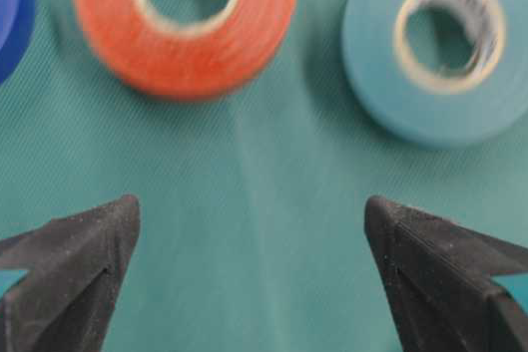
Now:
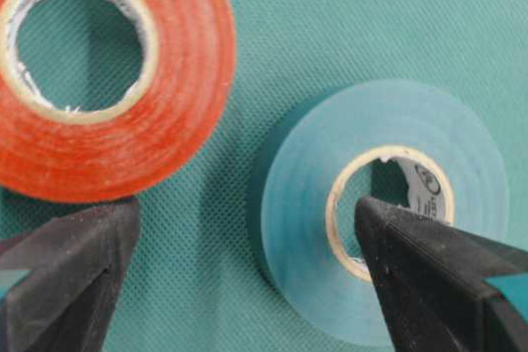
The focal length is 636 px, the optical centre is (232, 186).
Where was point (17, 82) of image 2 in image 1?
[150, 21]
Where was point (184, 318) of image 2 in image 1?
[316, 172]
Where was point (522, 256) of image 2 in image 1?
on the gripper
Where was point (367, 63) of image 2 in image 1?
out of view
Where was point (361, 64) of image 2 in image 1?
out of view
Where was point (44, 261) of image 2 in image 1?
on the gripper
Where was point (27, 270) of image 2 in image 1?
on the gripper
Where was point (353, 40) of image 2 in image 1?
out of view
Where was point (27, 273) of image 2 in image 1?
on the gripper
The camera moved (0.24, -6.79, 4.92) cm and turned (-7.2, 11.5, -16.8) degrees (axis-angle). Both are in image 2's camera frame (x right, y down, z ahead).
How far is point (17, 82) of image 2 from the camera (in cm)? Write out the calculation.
Same point in image 1: (150, 21)
Lens distortion: small
With the camera's turn undone = (150, 21) rotated by (7.2, -11.5, 16.8) degrees = (79, -114)
Parallax in y = -114 − 82 = -196 px
Pixels from centre = -114 − 186 = -300 px
Depth = (focal length × move down − pixels from centre × move ahead) / parallax = (636 × (-6.79) − (-300) × 4.92) / (-196) = (-4318.44 − (-1476)) / (-196) = -2842.44 / (-196) = 14.5 cm
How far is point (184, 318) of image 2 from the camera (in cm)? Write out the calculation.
Same point in image 1: (316, 172)
Lens distortion: small
With the camera's turn undone = (316, 172) rotated by (7.2, -11.5, 16.8) degrees = (202, 99)
Parallax in y = 99 − 318 = -219 px
Pixels from centre = 99 − 186 = -87 px
Depth = (focal length × move down − pixels from centre × move ahead) / parallax = (636 × (-6.79) − (-87) × 4.92) / (-219) = (-4318.44 − (-428.04)) / (-219) = -3890.4 / (-219) = 17.8 cm
